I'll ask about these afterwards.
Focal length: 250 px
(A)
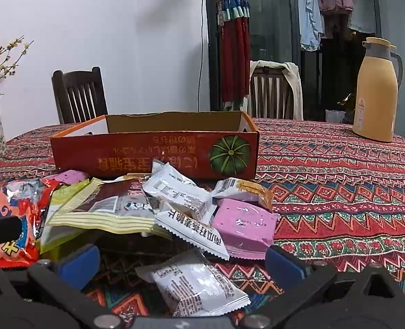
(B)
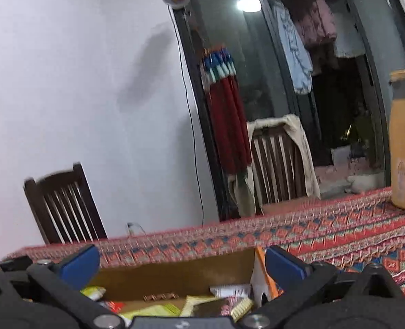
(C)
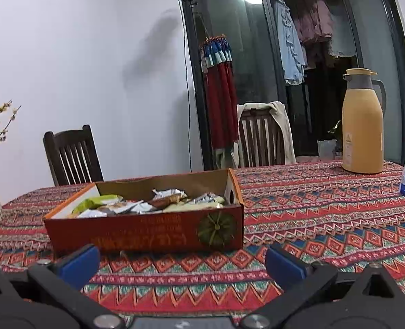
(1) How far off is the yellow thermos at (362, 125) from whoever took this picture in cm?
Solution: ~63 cm
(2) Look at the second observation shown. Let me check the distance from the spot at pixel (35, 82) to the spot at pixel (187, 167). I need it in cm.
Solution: ~126 cm
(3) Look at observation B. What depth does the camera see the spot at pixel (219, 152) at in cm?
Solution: ~157 cm
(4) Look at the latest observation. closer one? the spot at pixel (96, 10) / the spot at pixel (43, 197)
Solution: the spot at pixel (43, 197)
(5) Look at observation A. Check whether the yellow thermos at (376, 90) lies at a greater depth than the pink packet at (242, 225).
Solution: yes
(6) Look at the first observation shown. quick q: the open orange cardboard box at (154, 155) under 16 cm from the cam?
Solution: no
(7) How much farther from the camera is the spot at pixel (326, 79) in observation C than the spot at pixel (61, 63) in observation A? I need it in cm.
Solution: 238 cm
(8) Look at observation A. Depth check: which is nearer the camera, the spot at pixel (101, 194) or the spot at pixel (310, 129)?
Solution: the spot at pixel (101, 194)
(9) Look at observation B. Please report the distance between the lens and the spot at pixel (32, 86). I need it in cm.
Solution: ~93 cm
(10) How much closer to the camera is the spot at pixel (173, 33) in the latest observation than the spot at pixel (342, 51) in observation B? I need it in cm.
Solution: 42 cm
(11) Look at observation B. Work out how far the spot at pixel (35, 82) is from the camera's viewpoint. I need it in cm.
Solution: ~96 cm
